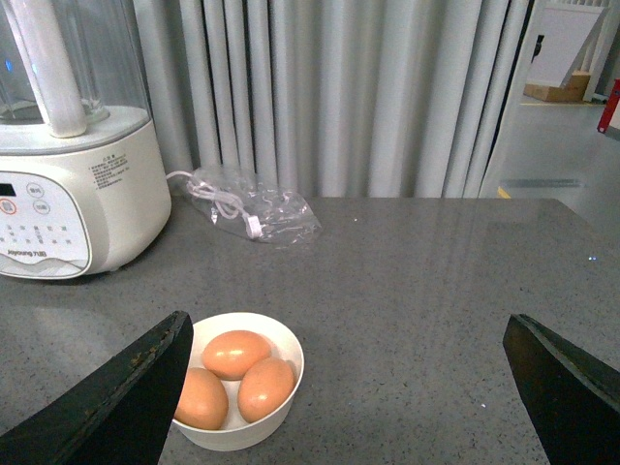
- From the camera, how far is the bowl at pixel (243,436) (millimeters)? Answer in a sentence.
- In this image, the depth of the bowl at pixel (243,436) is roughly 271 millimeters.
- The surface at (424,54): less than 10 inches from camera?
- No.
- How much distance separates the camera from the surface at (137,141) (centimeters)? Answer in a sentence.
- The range from the camera to the surface at (137,141) is 46.4 centimeters.
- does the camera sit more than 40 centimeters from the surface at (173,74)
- Yes.
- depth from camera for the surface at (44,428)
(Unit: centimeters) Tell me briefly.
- The depth of the surface at (44,428) is 6.1 centimeters.
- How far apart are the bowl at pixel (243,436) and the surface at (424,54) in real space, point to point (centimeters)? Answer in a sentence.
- The segment joining the bowl at pixel (243,436) and the surface at (424,54) has a length of 60.4 centimeters.
